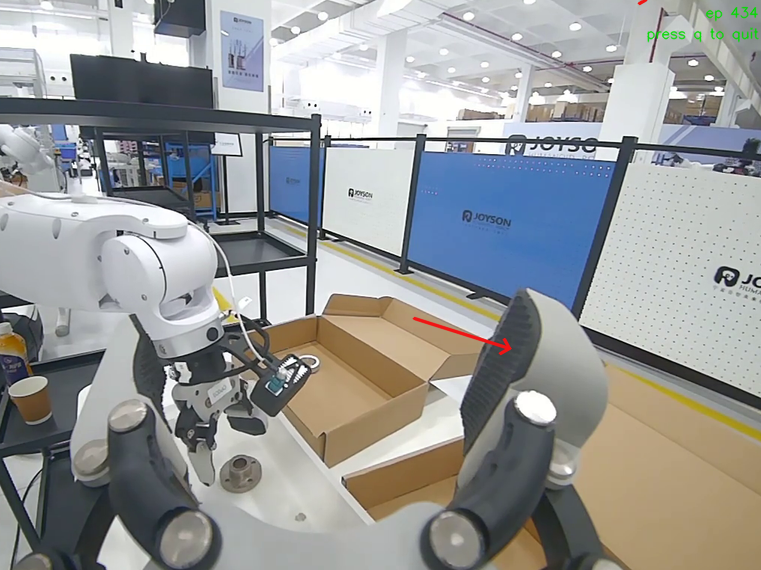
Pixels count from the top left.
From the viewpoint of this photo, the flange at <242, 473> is 44 cm away.
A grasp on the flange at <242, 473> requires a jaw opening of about 5 cm.
